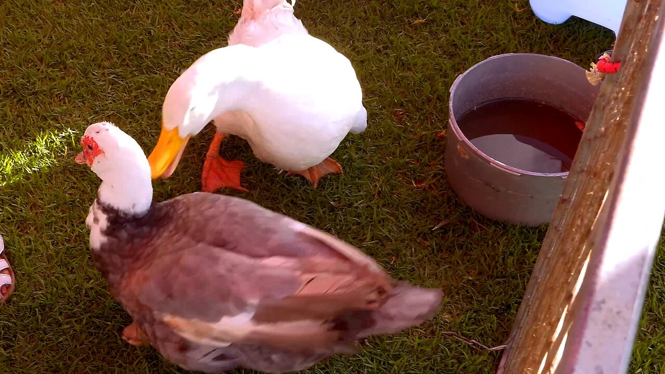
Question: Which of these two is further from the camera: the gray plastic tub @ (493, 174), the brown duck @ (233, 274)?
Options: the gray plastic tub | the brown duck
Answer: the gray plastic tub

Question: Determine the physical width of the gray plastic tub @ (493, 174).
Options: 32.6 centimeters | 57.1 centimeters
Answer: 32.6 centimeters

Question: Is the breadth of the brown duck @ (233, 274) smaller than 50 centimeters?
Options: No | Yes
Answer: Yes

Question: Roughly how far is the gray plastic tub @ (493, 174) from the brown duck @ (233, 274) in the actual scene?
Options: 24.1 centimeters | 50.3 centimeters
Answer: 50.3 centimeters

